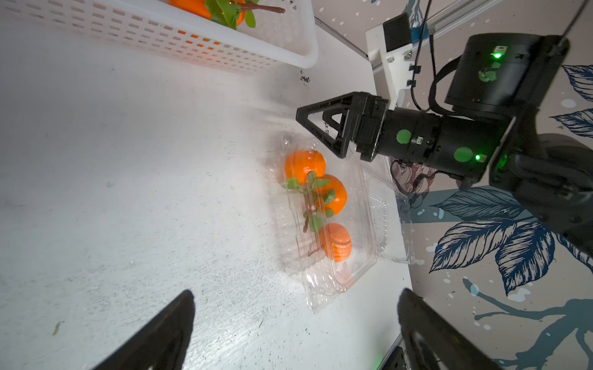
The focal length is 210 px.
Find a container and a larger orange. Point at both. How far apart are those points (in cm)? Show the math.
Container: pixel (149, 31), depth ≈ 17.7 cm
Larger orange: pixel (305, 161), depth ≈ 30.3 cm
Gap in the image plane ≈ 16.7 cm
Depth gap = 30.3 − 17.7 = 12.6 cm
Straight-line distance = √(gap in the image plane² + depth gap²) = √(16.7² + 12.6²) = 20.9 cm
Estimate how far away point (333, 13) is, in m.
0.510
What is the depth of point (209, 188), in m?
0.250
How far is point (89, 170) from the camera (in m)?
0.181
